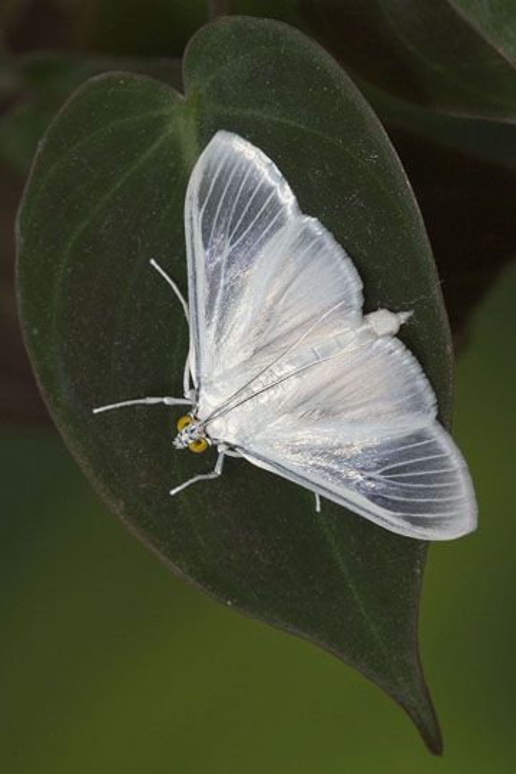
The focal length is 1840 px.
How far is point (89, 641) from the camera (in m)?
0.16
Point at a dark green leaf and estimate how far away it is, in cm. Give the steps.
Position in the image: (145, 328)
Endpoints: (156, 82), (432, 747)
Span in pixels = √((432 − 156)² + (747 − 82)²) = 720 px
True span ≈ 4.4 cm
Depth = focal length × true span ÷ span in pixels = 1840 × 4.4 ÷ 720 = 11.2 cm
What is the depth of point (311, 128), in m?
0.11
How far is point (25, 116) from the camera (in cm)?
14.0
